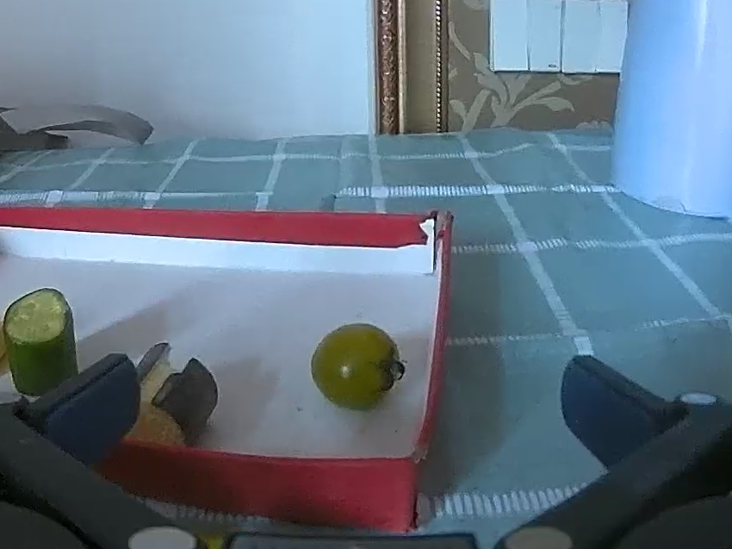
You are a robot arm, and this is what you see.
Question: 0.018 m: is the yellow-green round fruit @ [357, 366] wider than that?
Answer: Yes.

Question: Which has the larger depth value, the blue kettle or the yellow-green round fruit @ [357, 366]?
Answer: The blue kettle.

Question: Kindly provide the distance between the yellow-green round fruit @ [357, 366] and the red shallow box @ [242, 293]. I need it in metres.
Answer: ~0.121 m.

